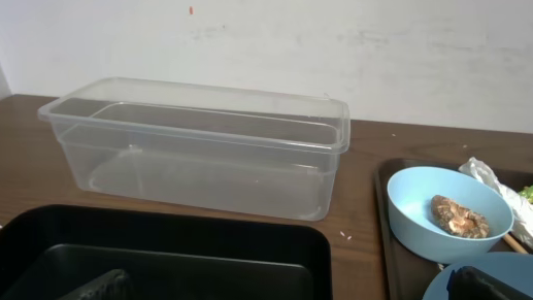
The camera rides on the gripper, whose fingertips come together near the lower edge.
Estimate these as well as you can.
Along the tool axis, the brown tray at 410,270 sits beyond the tool tip by 16.6cm.
The axial distance from the jaws to the large blue bowl at 418,182 is 27.0cm.
To grasp the brown tray, the jaws have to slide right.
Measured left/right from the fingertips, the white tissue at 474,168 sits 20.3cm to the right.
The depth of the white tissue is 37.1cm.
The left/right gap between the gripper fingers and the large blue bowl at 418,182 measures 14.5cm to the right.
